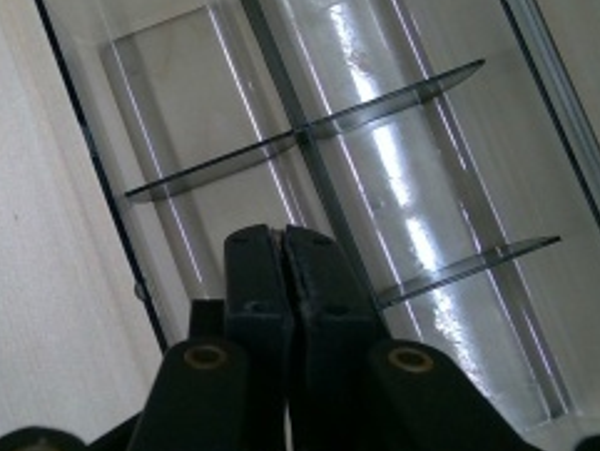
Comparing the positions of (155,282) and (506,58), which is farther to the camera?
(506,58)

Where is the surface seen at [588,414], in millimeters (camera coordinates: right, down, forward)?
(96, 64, 198)

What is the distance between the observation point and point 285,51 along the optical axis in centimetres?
19.5

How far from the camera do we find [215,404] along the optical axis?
0.198 ft

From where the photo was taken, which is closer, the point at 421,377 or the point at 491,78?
the point at 421,377

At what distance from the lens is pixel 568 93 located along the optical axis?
0.165 m

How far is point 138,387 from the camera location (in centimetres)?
18.0

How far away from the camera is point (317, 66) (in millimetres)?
196

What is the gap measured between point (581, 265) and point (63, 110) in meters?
0.189

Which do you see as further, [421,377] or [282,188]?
[282,188]

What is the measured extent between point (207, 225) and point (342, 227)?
0.046m

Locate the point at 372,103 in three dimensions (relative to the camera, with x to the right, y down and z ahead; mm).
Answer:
(22, -39, 177)

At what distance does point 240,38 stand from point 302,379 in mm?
147

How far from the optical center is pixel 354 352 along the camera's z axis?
0.076 metres

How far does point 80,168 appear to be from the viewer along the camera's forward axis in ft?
0.601

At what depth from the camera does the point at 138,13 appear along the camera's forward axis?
0.620 ft

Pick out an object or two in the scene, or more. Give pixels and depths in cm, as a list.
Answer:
- box (192, 93): 19.0 cm

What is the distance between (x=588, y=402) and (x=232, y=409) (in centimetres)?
17.7
